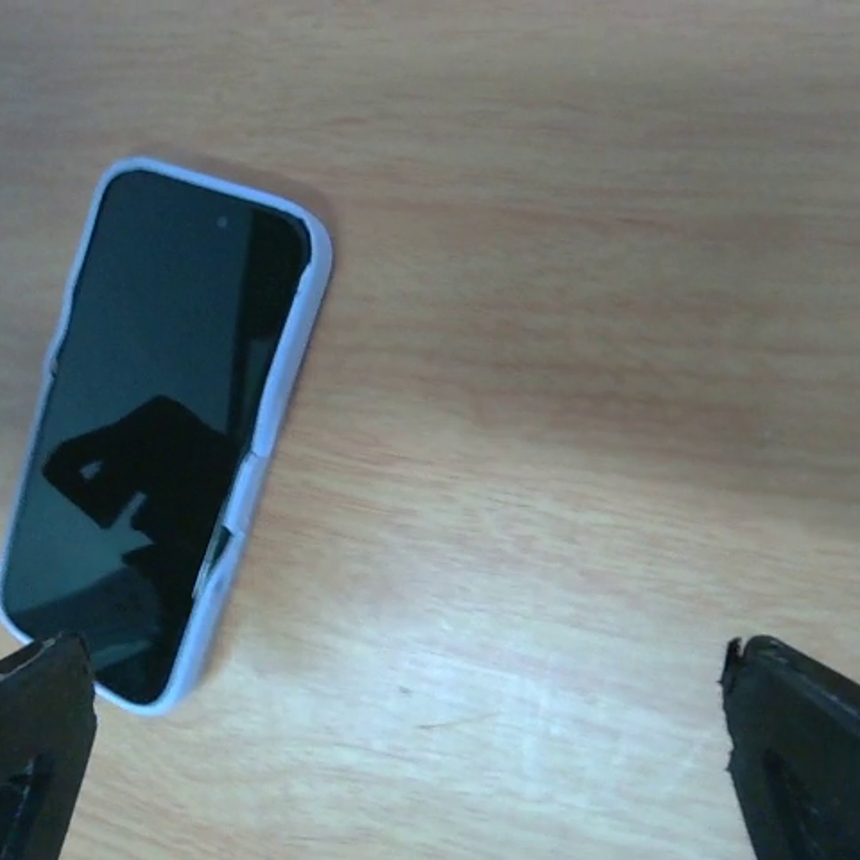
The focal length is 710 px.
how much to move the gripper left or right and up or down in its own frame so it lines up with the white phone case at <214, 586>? Left: 5.5cm, down: 5.7cm
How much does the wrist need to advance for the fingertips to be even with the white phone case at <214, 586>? 8.8cm
